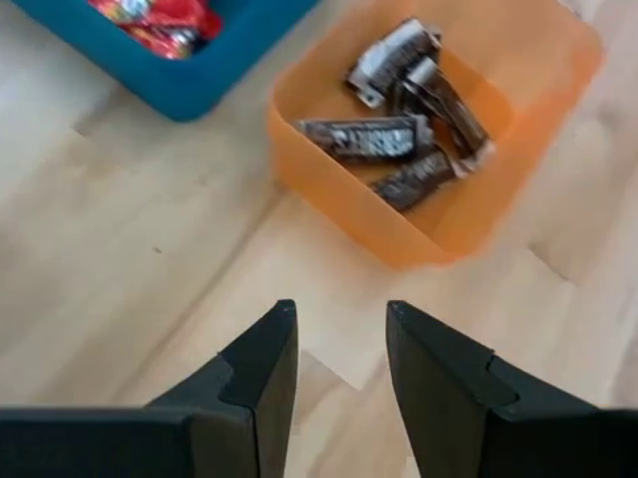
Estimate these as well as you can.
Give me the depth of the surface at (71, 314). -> 21.3 cm.
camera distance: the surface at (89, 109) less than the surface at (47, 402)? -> No.
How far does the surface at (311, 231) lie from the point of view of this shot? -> 25.6 cm.
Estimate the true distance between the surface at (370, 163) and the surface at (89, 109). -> 17.0 cm.
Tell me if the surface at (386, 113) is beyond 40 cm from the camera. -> No.
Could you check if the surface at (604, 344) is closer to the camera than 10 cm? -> No.
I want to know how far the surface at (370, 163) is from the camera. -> 27.3 cm.
